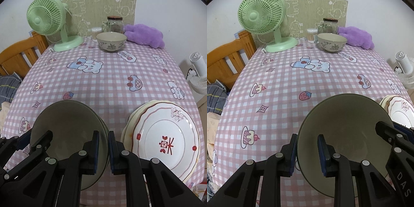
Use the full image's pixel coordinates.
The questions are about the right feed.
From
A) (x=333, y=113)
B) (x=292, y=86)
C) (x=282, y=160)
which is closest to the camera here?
(x=282, y=160)

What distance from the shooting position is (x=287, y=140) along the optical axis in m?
0.18

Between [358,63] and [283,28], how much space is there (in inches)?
17.45

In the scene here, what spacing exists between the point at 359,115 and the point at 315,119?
68 millimetres

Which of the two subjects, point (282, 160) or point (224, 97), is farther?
point (224, 97)

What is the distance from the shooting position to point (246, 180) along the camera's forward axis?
3.9 centimetres

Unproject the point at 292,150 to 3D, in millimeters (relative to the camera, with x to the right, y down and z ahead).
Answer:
(-16, 44, 83)

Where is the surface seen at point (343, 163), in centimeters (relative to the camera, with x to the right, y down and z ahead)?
(2.6, 4.6, 6.3)

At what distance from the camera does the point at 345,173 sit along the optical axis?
0.05m

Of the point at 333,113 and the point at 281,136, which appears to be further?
the point at 281,136

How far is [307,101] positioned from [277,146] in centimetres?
12.3

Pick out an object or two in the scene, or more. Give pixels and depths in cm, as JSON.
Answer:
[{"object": "pink checked table", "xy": [290, 83], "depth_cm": 26.8}, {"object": "green bowl", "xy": [344, 127], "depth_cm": 13.9}]

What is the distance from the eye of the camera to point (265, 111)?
0.715 ft

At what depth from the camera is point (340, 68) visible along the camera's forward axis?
306mm

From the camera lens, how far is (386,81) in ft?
0.94

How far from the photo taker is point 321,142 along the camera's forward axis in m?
0.10

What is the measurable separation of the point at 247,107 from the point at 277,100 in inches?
3.58

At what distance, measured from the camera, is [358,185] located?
0.158 ft
